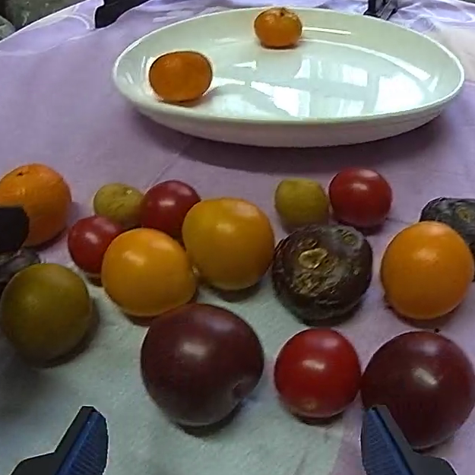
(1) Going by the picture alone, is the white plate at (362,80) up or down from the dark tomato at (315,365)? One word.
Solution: up
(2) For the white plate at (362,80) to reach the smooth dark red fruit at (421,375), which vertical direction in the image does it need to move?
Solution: down
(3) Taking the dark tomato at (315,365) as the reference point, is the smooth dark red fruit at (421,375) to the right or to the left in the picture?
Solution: right
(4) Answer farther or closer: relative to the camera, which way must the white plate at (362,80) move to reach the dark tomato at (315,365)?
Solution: closer
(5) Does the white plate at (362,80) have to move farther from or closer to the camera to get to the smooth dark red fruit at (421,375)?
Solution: closer
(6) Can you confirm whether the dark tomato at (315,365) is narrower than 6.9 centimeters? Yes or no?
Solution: Yes
